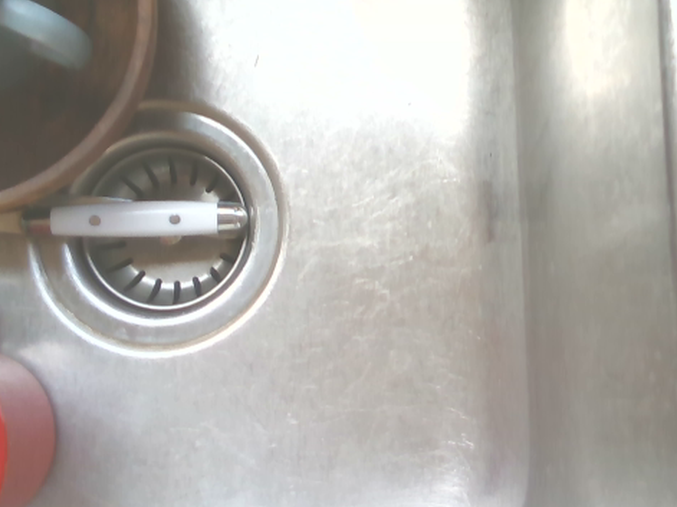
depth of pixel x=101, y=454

416 mm.

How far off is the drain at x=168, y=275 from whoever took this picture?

424 mm.

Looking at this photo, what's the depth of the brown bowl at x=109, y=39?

394 mm.

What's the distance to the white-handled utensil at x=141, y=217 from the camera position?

409 mm.

